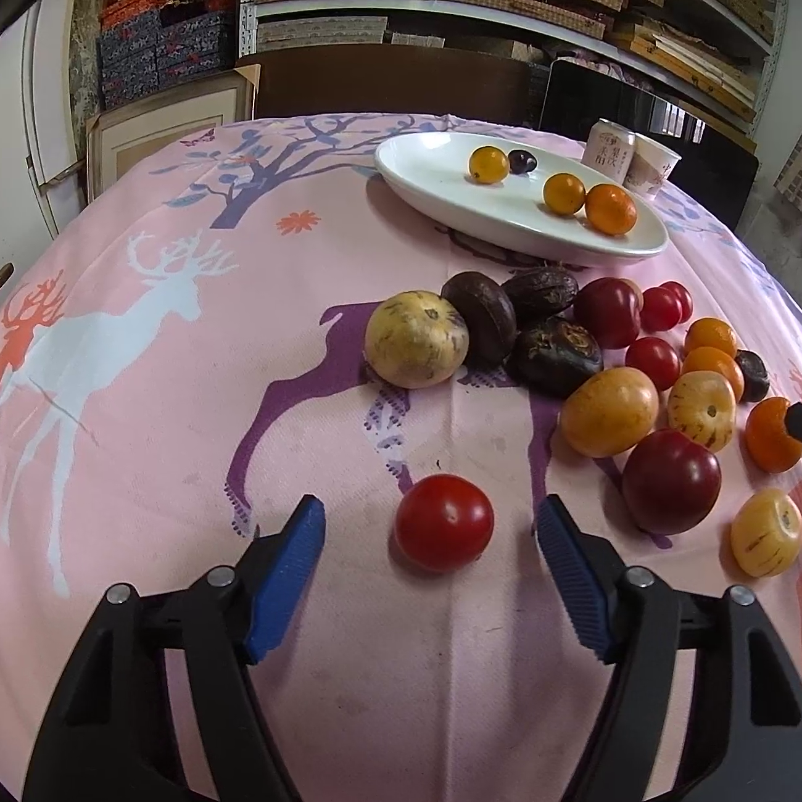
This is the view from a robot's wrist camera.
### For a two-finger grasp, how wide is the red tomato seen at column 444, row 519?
It's about 2.9 centimeters across.

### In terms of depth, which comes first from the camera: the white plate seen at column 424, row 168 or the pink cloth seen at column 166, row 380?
The nearer one is the pink cloth.

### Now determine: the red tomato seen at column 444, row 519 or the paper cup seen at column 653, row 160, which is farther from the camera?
Looks like the paper cup.

